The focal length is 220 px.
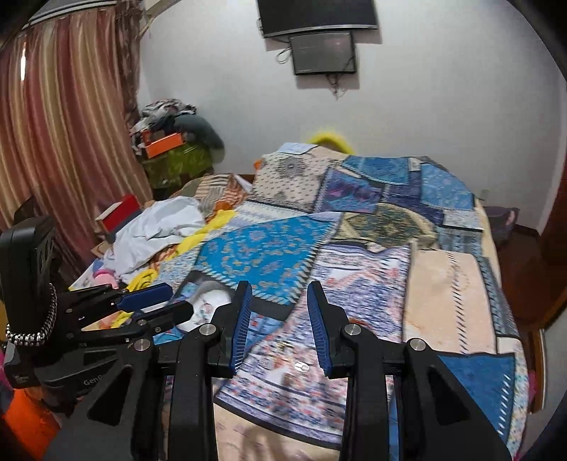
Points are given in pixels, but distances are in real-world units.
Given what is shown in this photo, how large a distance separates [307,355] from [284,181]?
1.807 ft

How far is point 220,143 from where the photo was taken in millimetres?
1680

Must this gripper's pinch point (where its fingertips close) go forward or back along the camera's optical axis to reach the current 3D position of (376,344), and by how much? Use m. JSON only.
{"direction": "back", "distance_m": 0.062}

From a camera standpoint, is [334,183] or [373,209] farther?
[334,183]

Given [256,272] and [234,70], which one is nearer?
[256,272]

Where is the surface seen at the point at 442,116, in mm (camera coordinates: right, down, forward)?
(1054, -748, 933)

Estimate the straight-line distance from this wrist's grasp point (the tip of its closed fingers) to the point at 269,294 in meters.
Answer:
0.22

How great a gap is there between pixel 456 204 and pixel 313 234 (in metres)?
0.49

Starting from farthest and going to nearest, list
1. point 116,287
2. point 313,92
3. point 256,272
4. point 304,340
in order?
point 313,92 → point 116,287 → point 256,272 → point 304,340

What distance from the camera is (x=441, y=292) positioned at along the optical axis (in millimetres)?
261

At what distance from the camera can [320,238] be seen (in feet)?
1.43

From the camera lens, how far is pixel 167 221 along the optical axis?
0.86 m

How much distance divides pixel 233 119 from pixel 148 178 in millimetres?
883

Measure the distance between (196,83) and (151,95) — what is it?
0.63 metres

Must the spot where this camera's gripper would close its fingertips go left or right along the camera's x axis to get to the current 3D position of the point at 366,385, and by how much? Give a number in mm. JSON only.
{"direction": "right", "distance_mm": 26}

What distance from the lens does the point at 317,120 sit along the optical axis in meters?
1.32

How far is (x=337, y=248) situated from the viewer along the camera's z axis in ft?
1.26

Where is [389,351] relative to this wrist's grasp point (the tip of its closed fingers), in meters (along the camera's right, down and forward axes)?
(0.041, 0.006, -0.065)

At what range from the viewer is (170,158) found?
4.614ft

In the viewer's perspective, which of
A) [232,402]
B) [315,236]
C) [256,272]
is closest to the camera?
[232,402]

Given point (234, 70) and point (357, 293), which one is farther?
point (234, 70)

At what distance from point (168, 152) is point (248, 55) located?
36.32 inches

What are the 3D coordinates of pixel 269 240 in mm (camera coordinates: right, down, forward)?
(-14, 12, 435)

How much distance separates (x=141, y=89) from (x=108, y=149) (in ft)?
2.56

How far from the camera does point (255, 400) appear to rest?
0.17 metres

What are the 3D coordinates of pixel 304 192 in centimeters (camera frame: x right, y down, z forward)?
(8.7, -12.9, 65.2)

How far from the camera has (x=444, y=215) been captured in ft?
1.59
